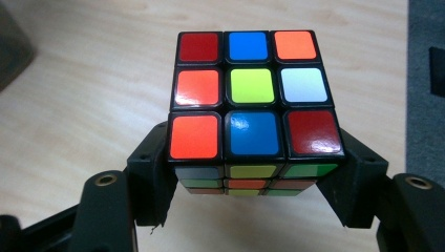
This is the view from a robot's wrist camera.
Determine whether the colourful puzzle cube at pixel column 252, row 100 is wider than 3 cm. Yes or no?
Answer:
yes
